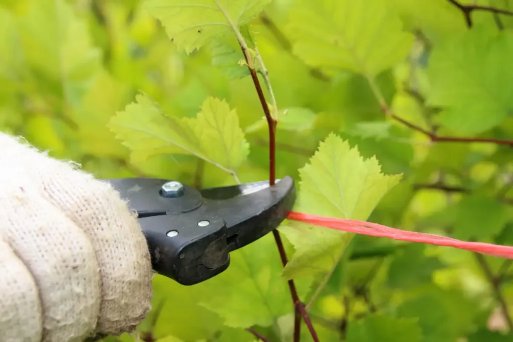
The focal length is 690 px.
Query: Please work out how wide the thin twig at (x=267, y=116) is.
Result: It measures about 0.3 centimeters.
Query: What is the maximum extent of the green leaf at (x=334, y=199)?
Result: That's around 8.3 centimeters.
Query: the pruning shears at (x=203, y=221) how wide
Result: My estimate is 5.0 centimeters.
Query: Tell me the distance from the camera to the pruning shears at (x=203, y=221).
Result: Looks like 38.8 centimeters.
